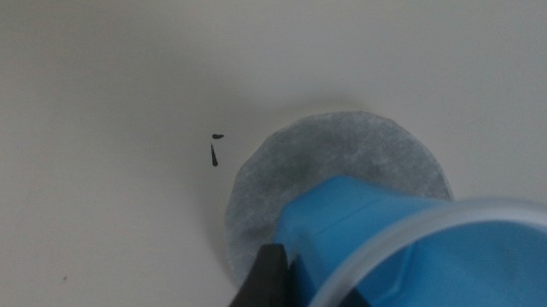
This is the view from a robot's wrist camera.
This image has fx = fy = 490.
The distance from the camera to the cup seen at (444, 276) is 15.0 cm.
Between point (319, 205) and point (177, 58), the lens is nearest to point (319, 205).
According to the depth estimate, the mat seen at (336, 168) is 18.7 cm from the camera.
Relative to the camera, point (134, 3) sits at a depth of 19.5 cm.
